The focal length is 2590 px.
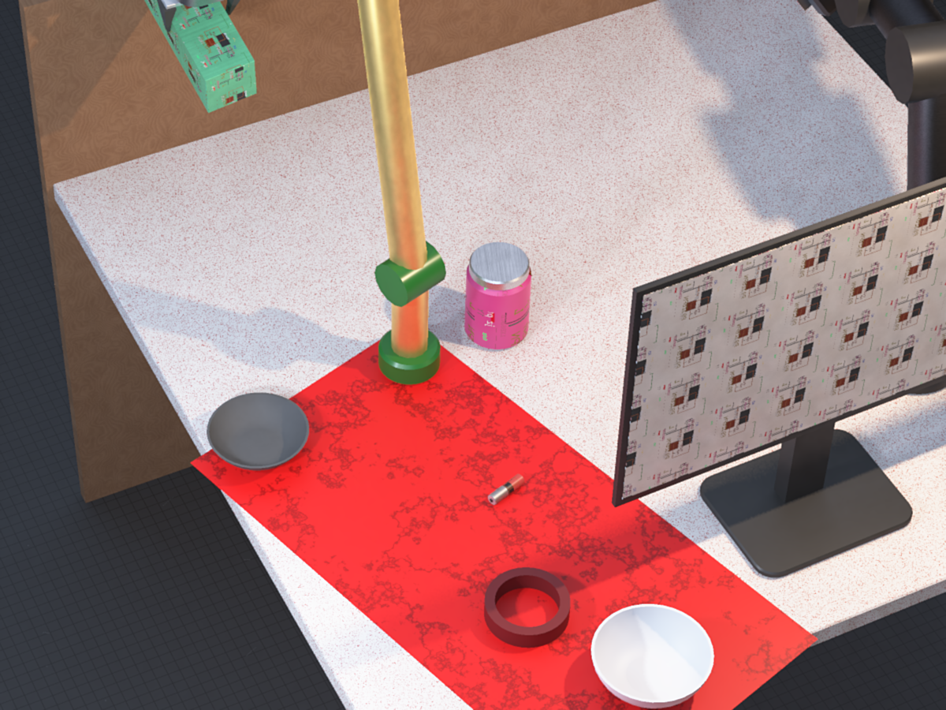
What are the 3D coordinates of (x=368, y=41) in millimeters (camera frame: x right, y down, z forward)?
(-118, -355, 2934)

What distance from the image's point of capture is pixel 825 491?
314.5 cm

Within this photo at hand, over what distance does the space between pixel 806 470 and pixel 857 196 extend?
565mm

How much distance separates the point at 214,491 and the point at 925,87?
1437mm

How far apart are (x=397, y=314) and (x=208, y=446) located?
284mm

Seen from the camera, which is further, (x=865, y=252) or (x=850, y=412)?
(x=850, y=412)

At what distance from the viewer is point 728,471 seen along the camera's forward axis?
316.3cm

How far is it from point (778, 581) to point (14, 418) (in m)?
1.505

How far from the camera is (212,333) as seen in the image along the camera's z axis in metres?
3.316

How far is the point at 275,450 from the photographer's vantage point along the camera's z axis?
10.413ft

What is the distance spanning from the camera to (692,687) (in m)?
2.925

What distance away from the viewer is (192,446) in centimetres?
400.0

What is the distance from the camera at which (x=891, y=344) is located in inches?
117.64

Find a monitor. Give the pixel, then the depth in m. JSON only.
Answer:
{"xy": [787, 377], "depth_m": 2.933}

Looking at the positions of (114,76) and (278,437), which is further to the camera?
(114,76)

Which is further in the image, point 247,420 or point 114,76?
point 114,76

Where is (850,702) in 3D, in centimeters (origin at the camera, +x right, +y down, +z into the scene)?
(54.6, 50.2, 374.9)

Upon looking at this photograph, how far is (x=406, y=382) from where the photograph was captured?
325.4cm
